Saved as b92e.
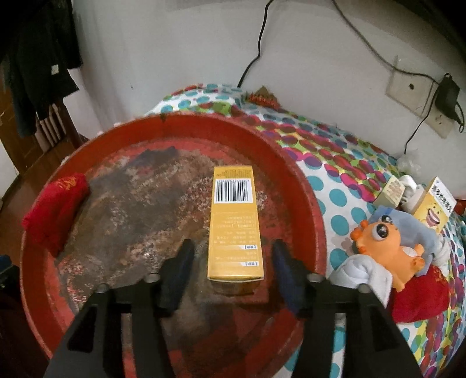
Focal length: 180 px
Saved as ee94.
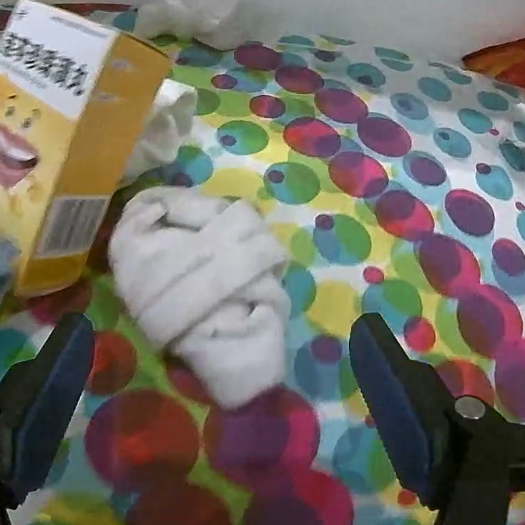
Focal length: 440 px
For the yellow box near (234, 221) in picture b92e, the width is 2.9cm.
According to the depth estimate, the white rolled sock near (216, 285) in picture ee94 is 12.0cm from the camera.
